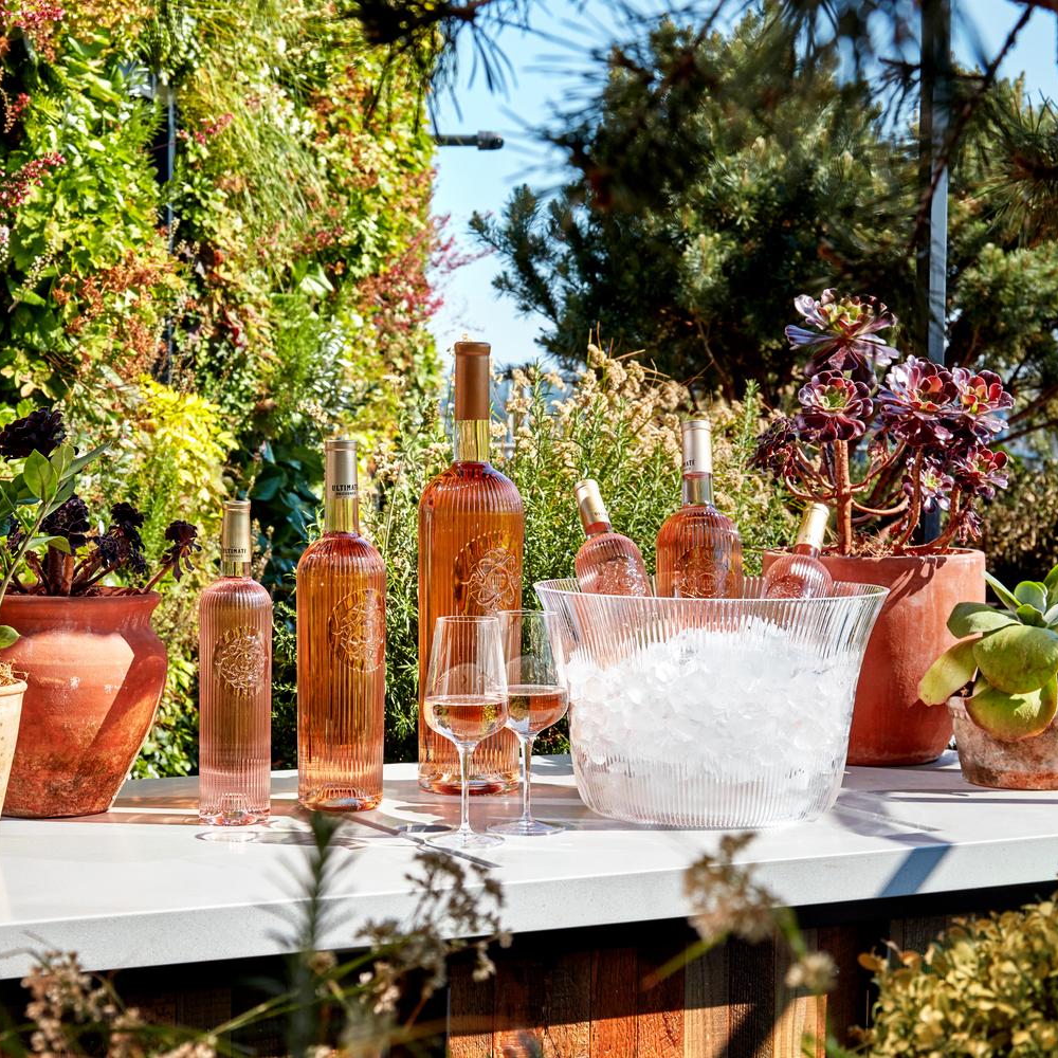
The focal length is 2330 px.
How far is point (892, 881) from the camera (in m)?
1.916
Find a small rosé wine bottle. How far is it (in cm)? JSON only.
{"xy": [233, 682], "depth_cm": 195.8}
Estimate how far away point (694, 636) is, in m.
1.947
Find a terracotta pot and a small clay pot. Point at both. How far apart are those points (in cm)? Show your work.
Terracotta pot: at (904, 651), depth ≈ 229.3 cm
Small clay pot: at (78, 695), depth ≈ 195.9 cm
Gap across the image ≈ 74.5 cm
Depth gap = 229.3 - 195.9 = 33.4 cm
Distance = √(gap across the image² + depth gap²) = √(74.5² + 33.4²) = 81.6 cm
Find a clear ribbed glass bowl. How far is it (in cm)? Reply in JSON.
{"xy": [711, 704], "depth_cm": 195.0}
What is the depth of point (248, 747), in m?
1.992
